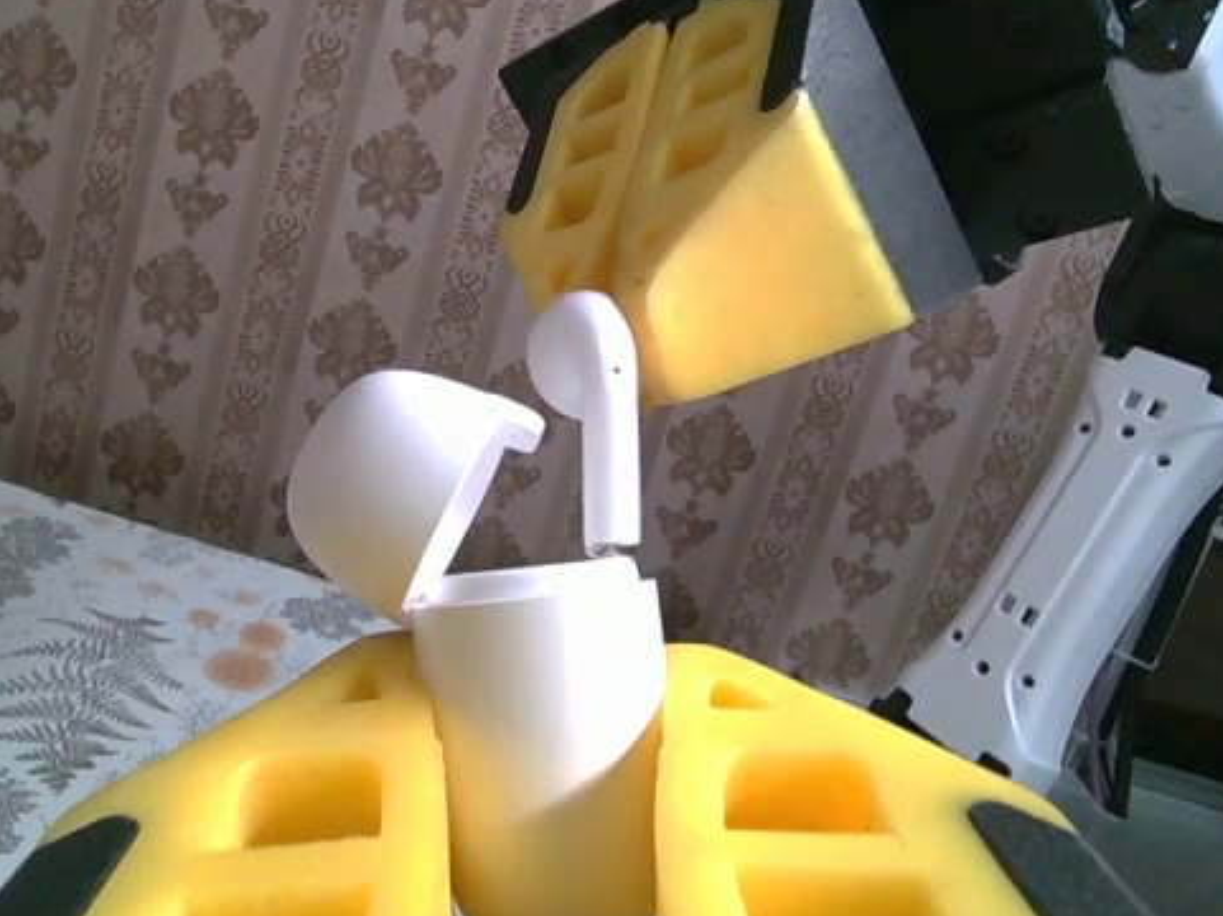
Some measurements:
Operator: Horizontal direction for moving the lid to the white earbud? (left/right)
Robot: right
Operator: Is the lid less than 1.3 inches in width? Yes or no?
Robot: yes
